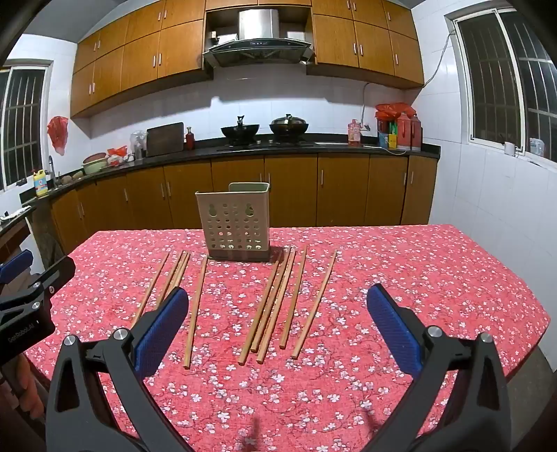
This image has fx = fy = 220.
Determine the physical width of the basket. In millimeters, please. The real width of the basket is roughly 127mm.
